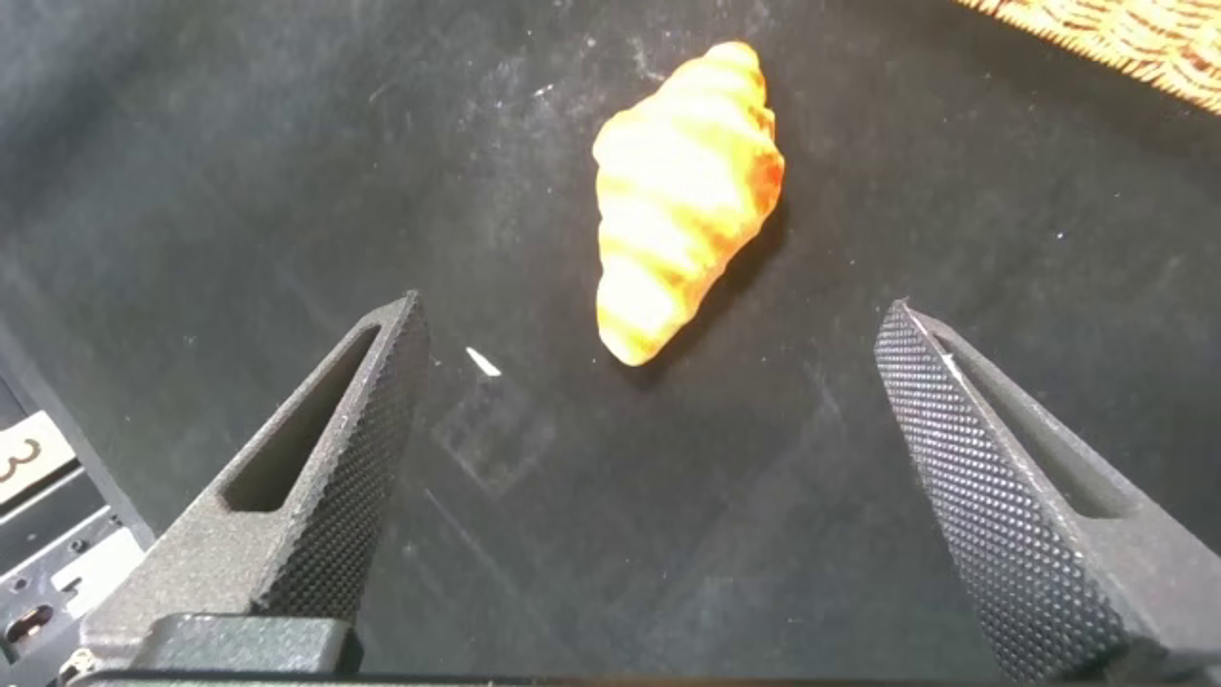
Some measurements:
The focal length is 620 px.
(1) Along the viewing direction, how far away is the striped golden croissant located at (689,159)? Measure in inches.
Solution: 9.9in
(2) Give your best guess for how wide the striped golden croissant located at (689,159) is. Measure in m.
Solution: 0.075m
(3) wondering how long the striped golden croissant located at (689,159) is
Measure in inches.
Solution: 4.5in
